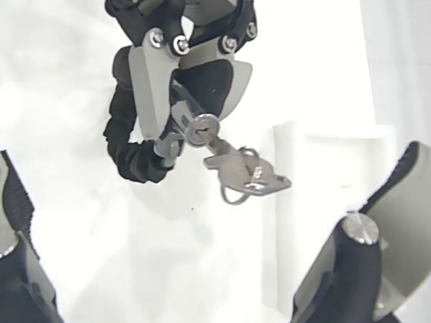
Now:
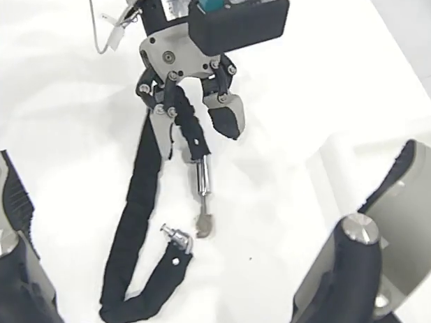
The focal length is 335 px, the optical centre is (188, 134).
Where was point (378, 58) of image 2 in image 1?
[349, 58]
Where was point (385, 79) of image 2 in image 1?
[348, 78]
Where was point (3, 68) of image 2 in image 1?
out of view
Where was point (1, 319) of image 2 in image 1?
on the gripper
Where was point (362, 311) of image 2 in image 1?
on the gripper
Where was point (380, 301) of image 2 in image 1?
on the gripper
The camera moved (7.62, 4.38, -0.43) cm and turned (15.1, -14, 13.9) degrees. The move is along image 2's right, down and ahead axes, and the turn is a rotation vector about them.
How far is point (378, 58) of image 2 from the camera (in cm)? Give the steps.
Same point in image 1: (349, 58)
Lens distortion: too large to triangulate
Depth by eye ≈ 46.0 cm
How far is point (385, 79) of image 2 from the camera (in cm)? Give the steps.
Same point in image 1: (348, 78)
Lens distortion: too large to triangulate
Depth by eye ≈ 44.7 cm
